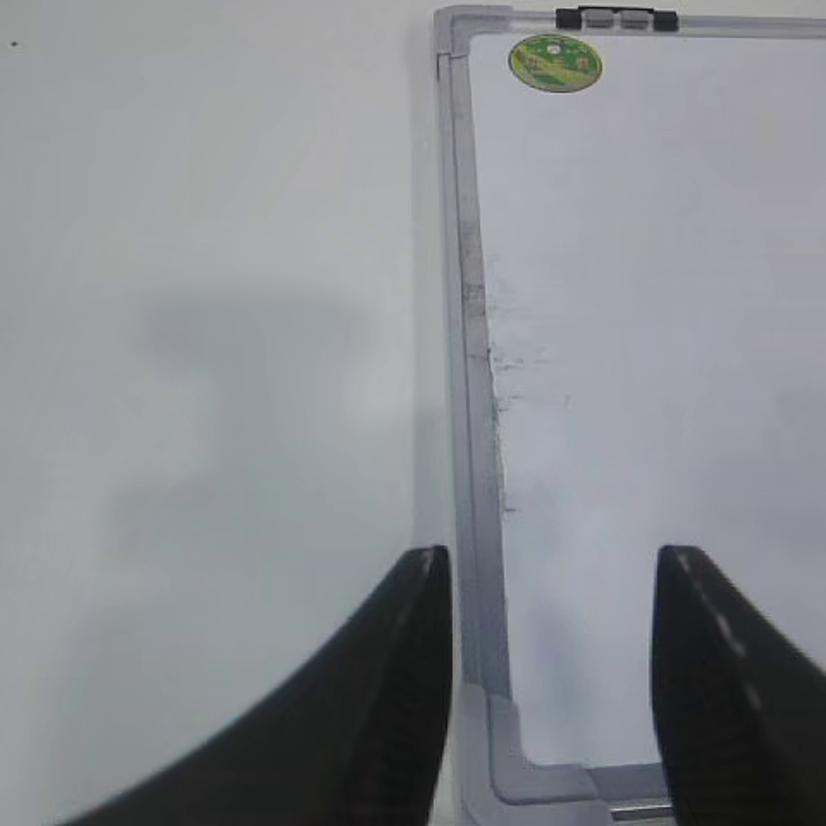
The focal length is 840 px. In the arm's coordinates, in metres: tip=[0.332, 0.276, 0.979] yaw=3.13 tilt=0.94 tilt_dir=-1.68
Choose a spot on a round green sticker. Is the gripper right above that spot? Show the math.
Round green sticker: pixel (546, 61)
Going straight down, the gripper lands at: (473, 801)
Gap right in the picture ≈ 0.025 m
Gap up in the picture ≈ 0.396 m
Picture right, in the arm's axes = (cos(yaw), sin(yaw)) = (cos(3.13), sin(3.13)) = (-1.000, 0.012)
Picture up, in the arm's axes = (-sin(yaw), cos(yaw)) = (-0.012, -1.000)
Move = gap right × picture right + gap up × picture up = 0.025 × (-1.000, 0.012) + 0.396 × (-0.012, -1.000) = (-0.030, -0.396) m
Goal = tip + move = (0.332, 0.276) + (-0.030, -0.396) = (0.302, -0.120) m
Length of the move = √((-0.030)² + (-0.396)²) = 0.397 m
Lined up (within 0.02 m)? 0.397 ≥ 0.02, so no
